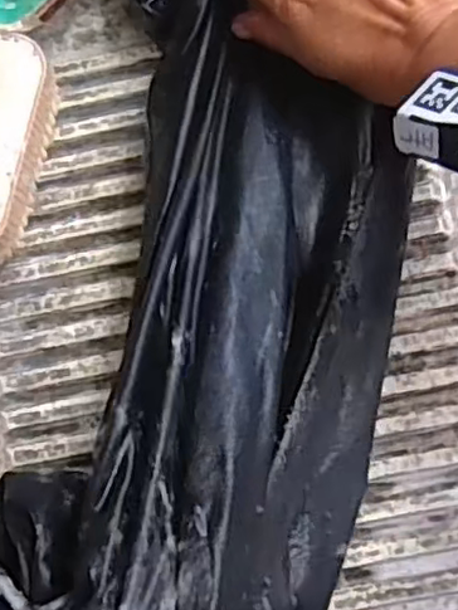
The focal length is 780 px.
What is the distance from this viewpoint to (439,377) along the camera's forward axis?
38.4 centimetres

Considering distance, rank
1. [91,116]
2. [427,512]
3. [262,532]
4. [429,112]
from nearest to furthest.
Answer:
[429,112]
[262,532]
[427,512]
[91,116]

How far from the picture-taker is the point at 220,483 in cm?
31.2

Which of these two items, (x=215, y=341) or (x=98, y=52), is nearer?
(x=215, y=341)

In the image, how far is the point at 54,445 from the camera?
1.256 ft

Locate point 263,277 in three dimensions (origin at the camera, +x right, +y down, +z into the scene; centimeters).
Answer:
(1.5, -1.3, 35.6)

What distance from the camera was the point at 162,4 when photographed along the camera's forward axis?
39.5 centimetres

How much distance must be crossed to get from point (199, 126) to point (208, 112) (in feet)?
0.036

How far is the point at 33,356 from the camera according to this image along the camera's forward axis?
0.391 metres

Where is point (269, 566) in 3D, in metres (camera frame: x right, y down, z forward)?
(0.016, 0.107, 0.322)

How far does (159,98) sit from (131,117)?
0.039 metres

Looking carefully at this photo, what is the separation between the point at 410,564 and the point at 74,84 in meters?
0.299

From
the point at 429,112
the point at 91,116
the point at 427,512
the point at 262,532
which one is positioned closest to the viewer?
the point at 429,112

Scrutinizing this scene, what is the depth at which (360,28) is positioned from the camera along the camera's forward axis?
352 mm

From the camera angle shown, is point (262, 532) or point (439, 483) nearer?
point (262, 532)

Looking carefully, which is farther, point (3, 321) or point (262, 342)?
point (3, 321)

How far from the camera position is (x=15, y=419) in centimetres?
38.5

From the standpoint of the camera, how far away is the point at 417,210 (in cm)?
40.2

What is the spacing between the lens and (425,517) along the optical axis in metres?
0.374

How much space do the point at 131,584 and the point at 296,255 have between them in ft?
0.544

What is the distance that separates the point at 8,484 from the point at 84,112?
0.201 m

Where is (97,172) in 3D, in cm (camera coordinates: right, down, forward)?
(-7.1, -7.1, 41.4)

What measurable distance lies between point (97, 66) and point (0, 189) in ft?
0.327
